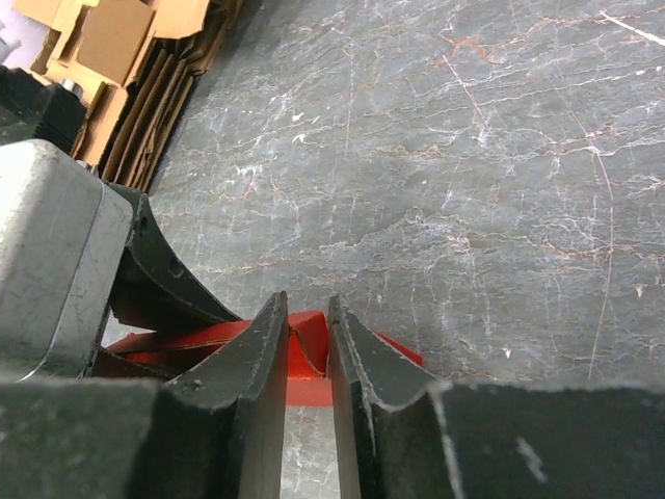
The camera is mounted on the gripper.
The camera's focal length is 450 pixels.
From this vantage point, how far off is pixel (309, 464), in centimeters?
23.3
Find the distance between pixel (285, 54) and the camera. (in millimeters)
412
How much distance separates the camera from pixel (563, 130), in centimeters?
23.3
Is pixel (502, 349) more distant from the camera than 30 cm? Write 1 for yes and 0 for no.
0
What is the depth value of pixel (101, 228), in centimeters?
8.6
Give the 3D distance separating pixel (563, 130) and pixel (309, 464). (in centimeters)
21.6
